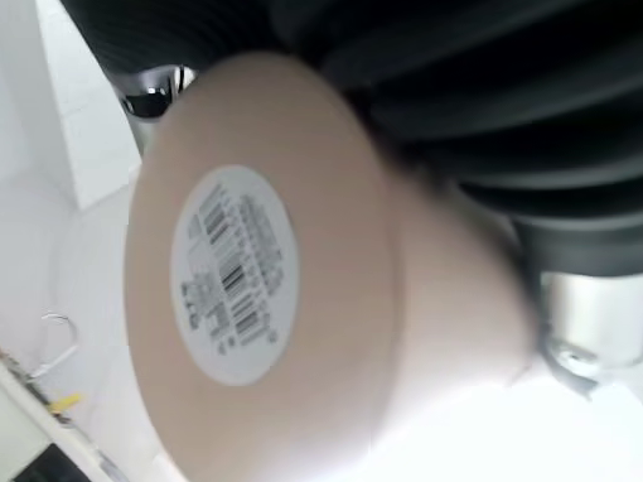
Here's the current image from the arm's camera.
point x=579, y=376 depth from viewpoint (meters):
0.09
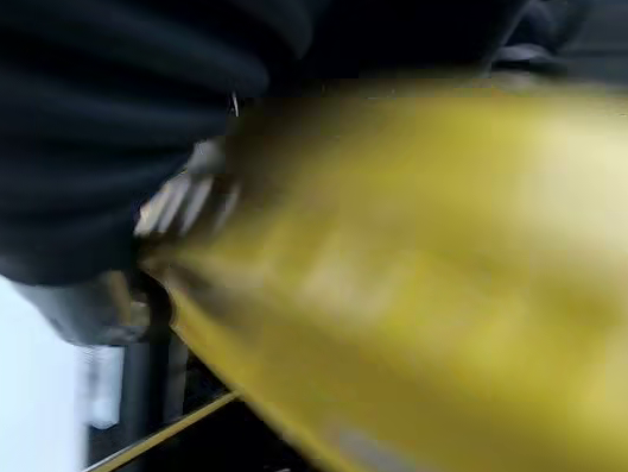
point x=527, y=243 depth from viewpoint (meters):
0.06
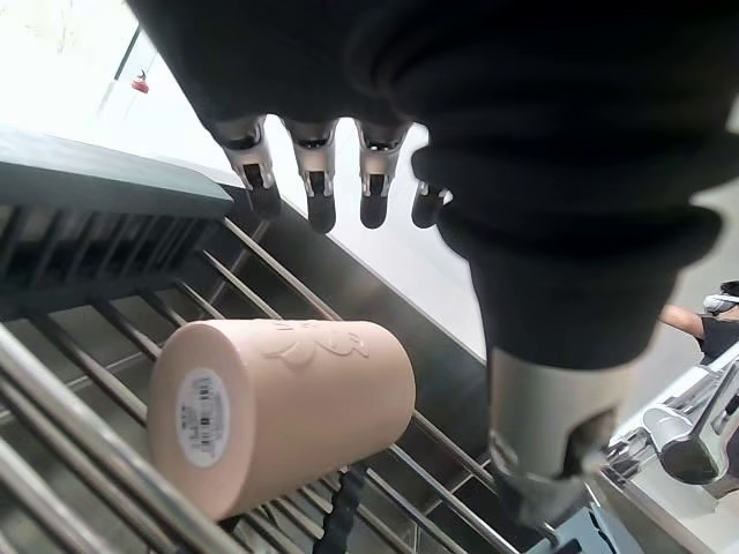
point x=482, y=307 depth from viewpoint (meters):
0.06
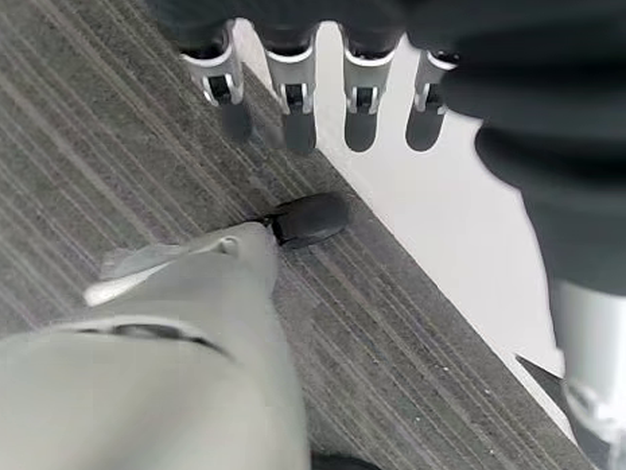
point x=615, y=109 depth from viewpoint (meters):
0.04
